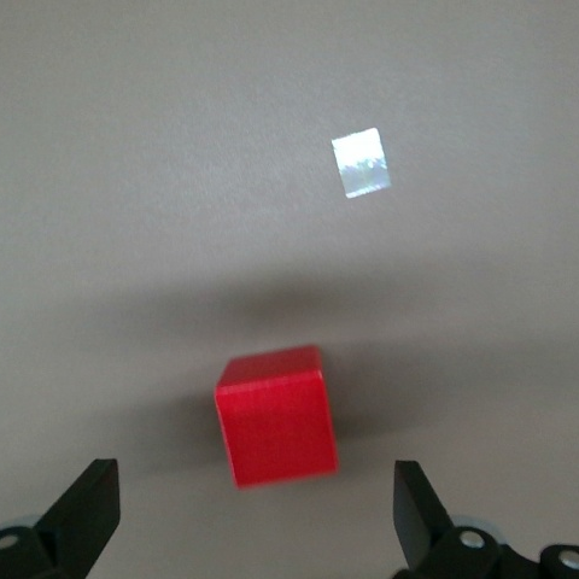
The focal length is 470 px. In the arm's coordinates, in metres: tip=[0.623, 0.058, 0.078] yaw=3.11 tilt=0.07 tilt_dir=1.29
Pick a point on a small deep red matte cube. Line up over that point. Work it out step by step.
Small deep red matte cube: pixel (272, 395)
Where the gripper would land: (265, 421)
Error right in the picture ≈ 0.004 m
Error up in the picture ≈ 0.012 m
Picture right, in the arm's axes = (cos(yaw), sin(yaw)) = (cos(3.11), sin(3.11)) = (-1.000, 0.032)
Picture up, in the arm's axes = (-sin(yaw), cos(yaw)) = (-0.032, -1.000)
Move = error right × picture right + error up × picture up = 0.004 × (-1.000, 0.032) + 0.012 × (-0.032, -1.000) = (-0.004, -0.012) m
Goal = tip + move = (0.623, 0.058) + (-0.004, -0.012) = (0.619, 0.046) m
Distance to move = √((-0.004)² + (-0.012)²) = 0.013 m
Lined up before moving (within 0.02 m)? 0.013 < 0.02, so yes
